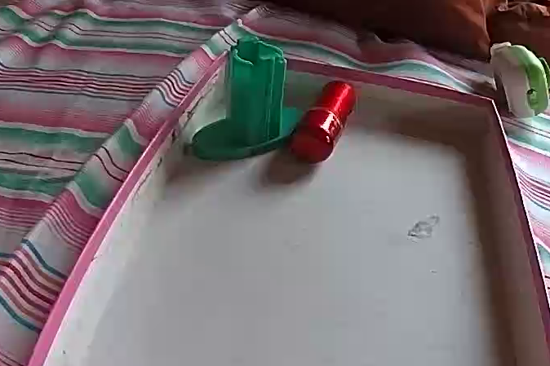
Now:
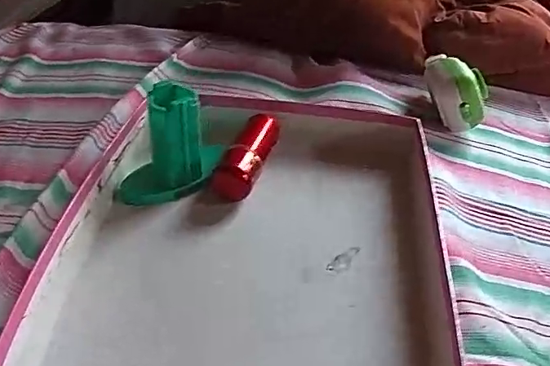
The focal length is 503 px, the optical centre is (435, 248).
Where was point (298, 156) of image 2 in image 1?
[373, 127]
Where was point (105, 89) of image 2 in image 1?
[168, 47]
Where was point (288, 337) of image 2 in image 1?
[373, 297]
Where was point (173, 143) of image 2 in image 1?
[255, 98]
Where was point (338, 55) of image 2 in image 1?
[402, 35]
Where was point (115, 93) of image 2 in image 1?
[179, 52]
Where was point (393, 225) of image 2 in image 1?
[469, 199]
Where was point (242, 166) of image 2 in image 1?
[325, 128]
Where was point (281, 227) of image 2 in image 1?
[361, 192]
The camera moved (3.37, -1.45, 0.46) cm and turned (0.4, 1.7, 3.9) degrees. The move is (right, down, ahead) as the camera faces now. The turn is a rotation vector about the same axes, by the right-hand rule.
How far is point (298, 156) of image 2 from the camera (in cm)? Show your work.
Match in image 1: (373, 127)
Lens distortion: too large to triangulate
Depth ≈ 31.7 cm
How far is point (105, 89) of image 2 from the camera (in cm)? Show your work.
Match in image 1: (168, 47)
Lens distortion: too large to triangulate
Depth ≈ 33.3 cm
